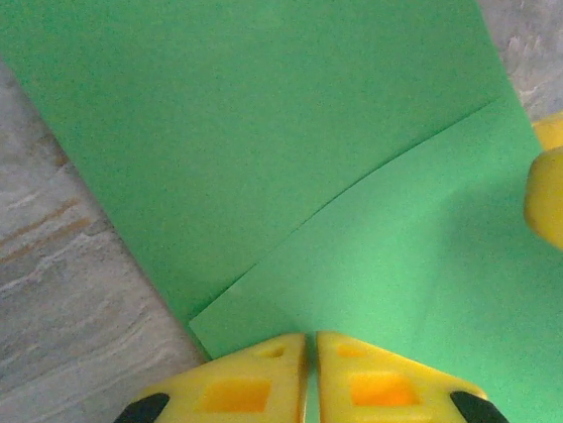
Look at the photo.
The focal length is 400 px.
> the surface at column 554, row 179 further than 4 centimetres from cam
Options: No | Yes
Yes
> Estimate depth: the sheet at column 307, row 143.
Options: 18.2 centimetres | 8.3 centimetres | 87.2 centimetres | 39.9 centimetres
8.3 centimetres
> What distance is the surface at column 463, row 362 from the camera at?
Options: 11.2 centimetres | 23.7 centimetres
11.2 centimetres
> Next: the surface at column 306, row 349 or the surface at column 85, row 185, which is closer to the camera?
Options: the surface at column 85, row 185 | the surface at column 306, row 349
the surface at column 85, row 185
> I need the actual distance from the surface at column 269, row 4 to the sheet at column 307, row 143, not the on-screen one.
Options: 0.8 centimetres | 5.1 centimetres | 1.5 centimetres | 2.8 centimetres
2.8 centimetres
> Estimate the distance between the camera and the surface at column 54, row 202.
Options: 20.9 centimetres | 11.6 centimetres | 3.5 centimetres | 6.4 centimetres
6.4 centimetres
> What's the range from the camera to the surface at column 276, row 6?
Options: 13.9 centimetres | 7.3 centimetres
7.3 centimetres
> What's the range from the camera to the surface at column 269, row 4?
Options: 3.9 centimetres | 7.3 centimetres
7.3 centimetres
